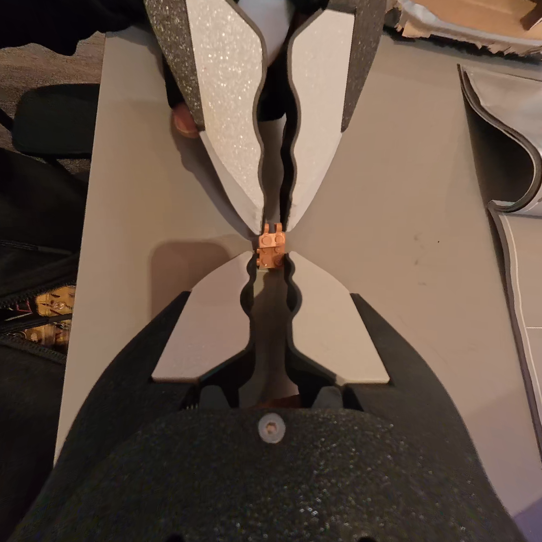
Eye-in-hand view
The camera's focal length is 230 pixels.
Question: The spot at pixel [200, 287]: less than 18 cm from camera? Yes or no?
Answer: yes

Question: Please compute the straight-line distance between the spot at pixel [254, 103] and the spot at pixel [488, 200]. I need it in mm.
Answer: Looks like 214 mm.

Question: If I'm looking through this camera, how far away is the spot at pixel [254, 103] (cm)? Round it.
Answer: 10 cm.

